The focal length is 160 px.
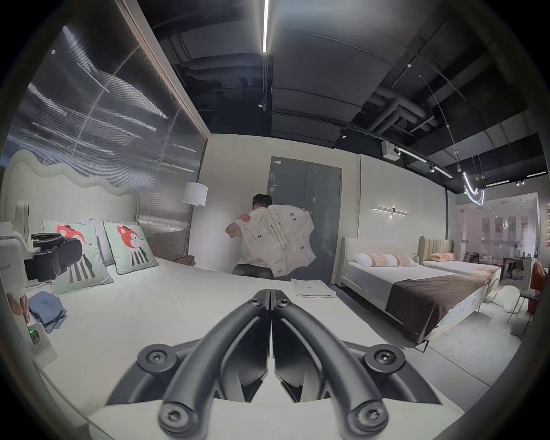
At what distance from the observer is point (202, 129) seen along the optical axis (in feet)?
8.408

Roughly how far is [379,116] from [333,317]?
3588 millimetres

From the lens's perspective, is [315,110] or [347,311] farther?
[315,110]

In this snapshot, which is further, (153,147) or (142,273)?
(153,147)

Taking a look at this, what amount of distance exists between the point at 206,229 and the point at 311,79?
2827 millimetres

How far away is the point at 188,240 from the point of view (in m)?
2.732

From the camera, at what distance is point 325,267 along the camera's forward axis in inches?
115.20

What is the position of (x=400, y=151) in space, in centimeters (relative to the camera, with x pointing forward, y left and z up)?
(226.9, -232.8, 129.9)

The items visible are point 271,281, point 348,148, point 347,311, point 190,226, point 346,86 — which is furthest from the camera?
point 348,148

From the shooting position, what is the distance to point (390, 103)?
77.57 inches

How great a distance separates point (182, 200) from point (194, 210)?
0.404 meters

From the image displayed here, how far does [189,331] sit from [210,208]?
2.575m

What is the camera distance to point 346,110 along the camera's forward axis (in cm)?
187.6

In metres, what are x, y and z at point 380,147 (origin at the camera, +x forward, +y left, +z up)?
(3.140, -2.550, 1.757)

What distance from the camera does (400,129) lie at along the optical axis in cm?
285.3

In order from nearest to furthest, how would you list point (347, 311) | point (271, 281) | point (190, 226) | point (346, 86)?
1. point (347, 311)
2. point (271, 281)
3. point (346, 86)
4. point (190, 226)

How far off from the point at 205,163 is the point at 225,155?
43.4cm

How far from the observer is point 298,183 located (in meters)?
2.971

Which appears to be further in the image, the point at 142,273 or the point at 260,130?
the point at 260,130

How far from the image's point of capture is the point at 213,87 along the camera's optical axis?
8.299ft

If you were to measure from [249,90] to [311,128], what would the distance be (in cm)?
162.3

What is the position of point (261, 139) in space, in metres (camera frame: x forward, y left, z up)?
(2.970, 0.265, 1.615)

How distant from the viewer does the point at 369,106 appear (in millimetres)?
2462
